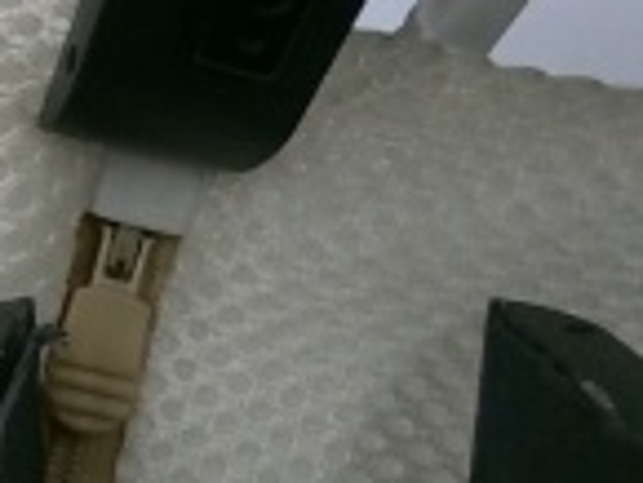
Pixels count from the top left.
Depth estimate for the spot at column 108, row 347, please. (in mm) Close to 126 mm.
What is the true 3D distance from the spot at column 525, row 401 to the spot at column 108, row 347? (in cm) That's roughly 5.6 cm.
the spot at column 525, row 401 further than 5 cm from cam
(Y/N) Y
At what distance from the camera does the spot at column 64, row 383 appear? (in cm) Looks like 12.3 cm.
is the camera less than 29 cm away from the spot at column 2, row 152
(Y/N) Y
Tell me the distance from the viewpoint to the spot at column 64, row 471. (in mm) I'd say 126 mm.
